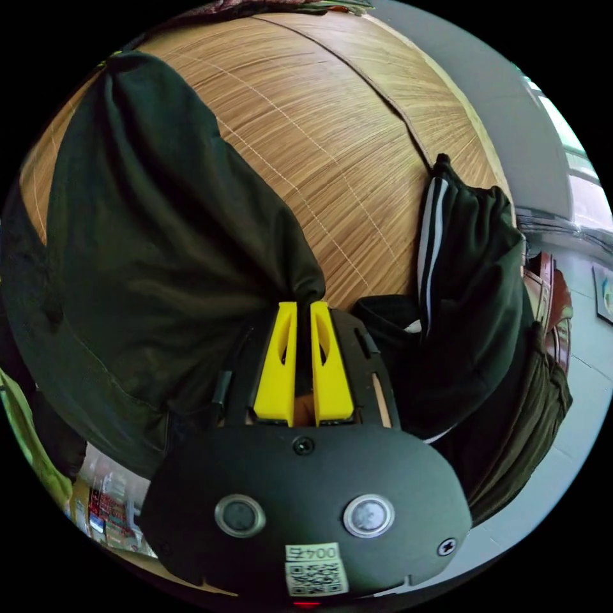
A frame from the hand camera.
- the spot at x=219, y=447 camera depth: 0.042 metres.
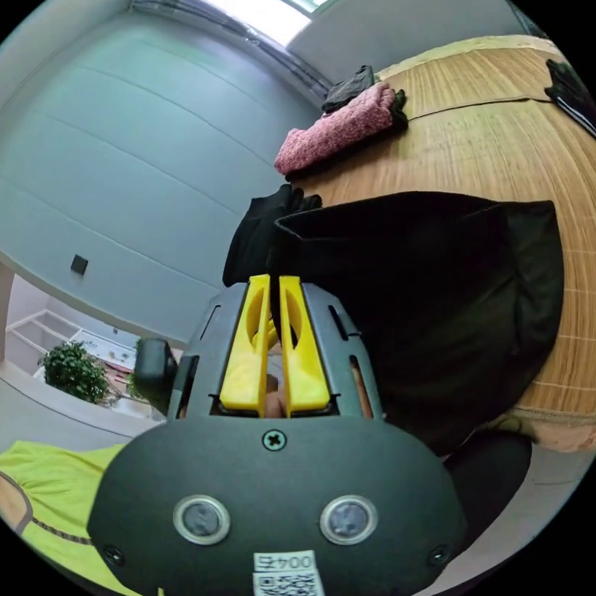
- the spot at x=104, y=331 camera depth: 3.309 metres.
